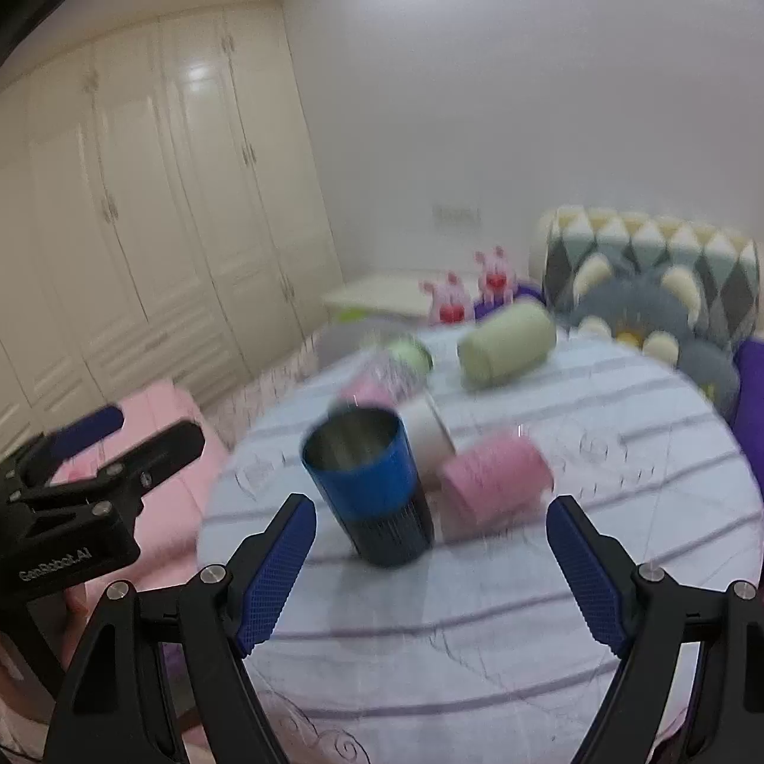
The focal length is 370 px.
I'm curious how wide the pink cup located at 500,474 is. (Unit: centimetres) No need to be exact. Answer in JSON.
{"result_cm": 7}
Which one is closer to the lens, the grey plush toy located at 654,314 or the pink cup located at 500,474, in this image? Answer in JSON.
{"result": "pink cup"}
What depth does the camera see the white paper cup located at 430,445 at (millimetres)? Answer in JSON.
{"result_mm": 285}
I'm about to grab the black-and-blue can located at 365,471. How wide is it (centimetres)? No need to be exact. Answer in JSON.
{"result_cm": 6}
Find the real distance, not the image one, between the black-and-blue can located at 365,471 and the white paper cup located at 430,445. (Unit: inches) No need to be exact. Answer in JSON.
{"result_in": 4}
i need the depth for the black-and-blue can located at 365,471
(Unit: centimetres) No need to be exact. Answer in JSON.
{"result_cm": 19}
